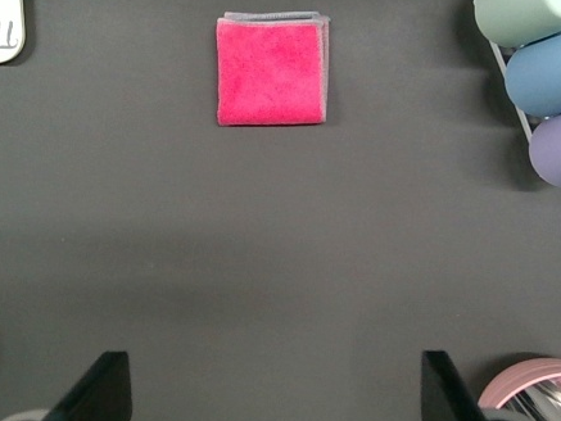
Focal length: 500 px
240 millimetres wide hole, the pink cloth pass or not Yep
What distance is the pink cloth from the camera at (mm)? 548 millimetres
